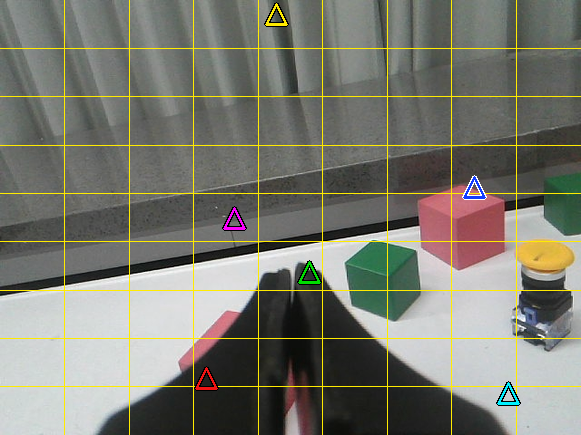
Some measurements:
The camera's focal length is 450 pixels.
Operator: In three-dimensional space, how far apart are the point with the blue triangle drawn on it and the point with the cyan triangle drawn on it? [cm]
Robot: 26.1 cm
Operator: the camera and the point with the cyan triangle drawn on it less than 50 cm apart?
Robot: yes
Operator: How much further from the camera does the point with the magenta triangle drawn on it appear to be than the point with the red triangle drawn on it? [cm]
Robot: 49.7 cm
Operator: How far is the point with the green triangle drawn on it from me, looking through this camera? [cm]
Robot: 11.3 cm
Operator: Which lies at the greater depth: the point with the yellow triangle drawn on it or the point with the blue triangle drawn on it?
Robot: the point with the yellow triangle drawn on it
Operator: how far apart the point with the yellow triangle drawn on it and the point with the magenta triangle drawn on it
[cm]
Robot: 65.2 cm
